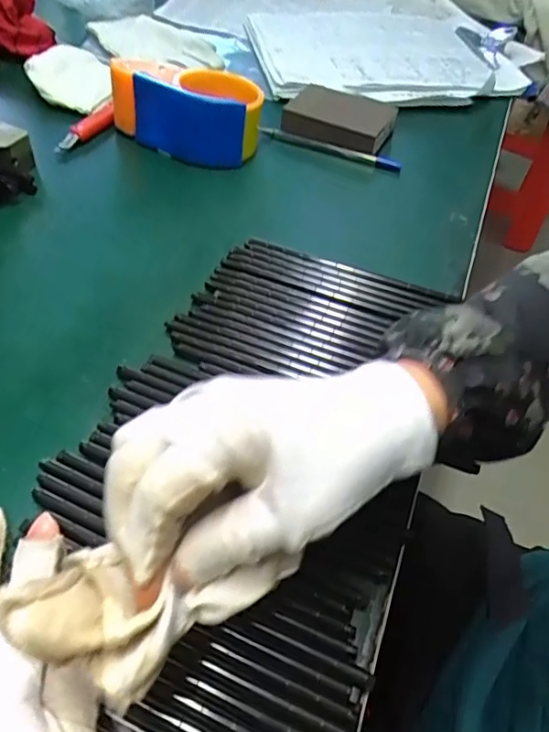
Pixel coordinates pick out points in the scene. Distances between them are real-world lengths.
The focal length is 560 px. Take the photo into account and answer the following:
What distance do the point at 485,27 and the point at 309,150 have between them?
0.434 metres

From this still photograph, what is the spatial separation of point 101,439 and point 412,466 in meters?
0.176

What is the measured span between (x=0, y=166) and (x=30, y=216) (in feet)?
0.169

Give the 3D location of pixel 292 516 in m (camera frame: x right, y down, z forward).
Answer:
(0.006, 0.051, 0.191)

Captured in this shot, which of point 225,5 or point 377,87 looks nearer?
point 377,87

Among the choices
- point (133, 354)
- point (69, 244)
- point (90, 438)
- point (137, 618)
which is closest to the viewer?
point (137, 618)

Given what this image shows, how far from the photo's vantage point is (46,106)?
0.570 metres

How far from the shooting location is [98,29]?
65.9 cm

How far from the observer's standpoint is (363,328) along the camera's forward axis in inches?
15.05

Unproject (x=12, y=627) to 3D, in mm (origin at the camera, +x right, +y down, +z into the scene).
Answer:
(-82, 81, 175)

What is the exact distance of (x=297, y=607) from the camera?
0.259 metres

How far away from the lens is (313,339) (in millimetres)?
370

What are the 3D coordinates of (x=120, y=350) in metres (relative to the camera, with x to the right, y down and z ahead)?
(-0.099, -0.010, 0.359)

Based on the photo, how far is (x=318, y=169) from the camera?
0.547 m

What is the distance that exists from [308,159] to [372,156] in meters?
0.062

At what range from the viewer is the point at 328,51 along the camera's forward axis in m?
0.656

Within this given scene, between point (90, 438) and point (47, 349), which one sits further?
point (47, 349)

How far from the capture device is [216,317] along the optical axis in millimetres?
378

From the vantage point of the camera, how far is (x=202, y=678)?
237mm

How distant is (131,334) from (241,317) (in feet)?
0.240

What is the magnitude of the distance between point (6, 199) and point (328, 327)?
28.4 cm

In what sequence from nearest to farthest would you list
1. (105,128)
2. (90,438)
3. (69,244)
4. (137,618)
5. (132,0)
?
(137,618)
(90,438)
(69,244)
(105,128)
(132,0)

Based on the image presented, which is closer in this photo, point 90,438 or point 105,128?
point 90,438
